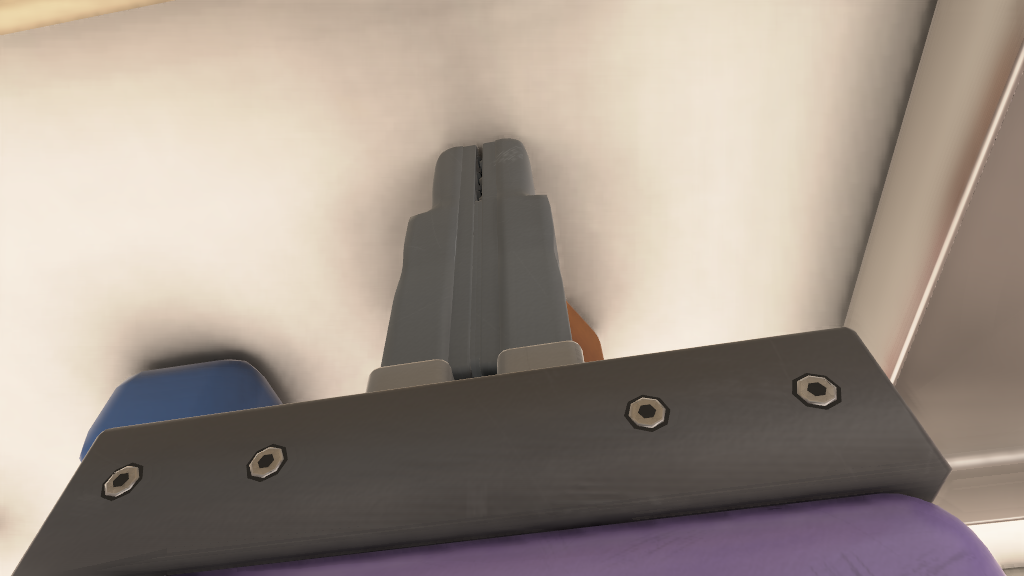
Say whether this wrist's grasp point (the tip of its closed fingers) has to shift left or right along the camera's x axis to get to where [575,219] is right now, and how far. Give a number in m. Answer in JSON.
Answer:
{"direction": "right", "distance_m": 0.023}

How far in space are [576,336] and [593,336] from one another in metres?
0.015

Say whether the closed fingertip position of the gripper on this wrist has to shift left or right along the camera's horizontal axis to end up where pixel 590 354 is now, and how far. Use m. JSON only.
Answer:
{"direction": "right", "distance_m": 0.028}

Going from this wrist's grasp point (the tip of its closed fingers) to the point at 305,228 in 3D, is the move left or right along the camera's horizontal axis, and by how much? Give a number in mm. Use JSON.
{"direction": "left", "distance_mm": 51}

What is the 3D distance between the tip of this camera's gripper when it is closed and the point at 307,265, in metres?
0.058

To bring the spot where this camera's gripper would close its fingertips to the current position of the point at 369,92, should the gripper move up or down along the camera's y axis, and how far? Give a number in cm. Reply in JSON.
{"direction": "up", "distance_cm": 2.0}

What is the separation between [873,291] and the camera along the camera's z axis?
0.161m

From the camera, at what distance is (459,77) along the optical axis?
5.19 inches

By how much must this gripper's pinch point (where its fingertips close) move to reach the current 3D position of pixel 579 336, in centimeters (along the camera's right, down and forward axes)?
(2.5, 4.0, 1.3)

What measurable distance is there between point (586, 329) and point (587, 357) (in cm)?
1.4

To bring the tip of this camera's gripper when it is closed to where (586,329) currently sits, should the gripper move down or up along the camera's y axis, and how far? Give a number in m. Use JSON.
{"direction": "down", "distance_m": 0.038}

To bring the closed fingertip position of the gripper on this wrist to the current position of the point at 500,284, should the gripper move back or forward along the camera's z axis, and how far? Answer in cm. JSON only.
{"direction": "back", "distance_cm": 5.4}

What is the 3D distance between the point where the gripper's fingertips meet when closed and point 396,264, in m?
0.037

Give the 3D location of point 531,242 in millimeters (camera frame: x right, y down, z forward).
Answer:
(4, -8, 106)

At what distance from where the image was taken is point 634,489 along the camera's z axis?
0.182ft

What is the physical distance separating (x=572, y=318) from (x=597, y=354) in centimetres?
1.4

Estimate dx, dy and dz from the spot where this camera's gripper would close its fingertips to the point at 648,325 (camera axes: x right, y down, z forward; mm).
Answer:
(50, 38, 34)

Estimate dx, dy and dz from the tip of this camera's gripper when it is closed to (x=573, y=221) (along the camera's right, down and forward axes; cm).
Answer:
(2.3, 0.7, 0.7)

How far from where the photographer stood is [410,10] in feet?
0.401

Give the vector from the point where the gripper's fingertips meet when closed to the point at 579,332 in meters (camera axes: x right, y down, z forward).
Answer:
(0.025, 0.039, 0.015)
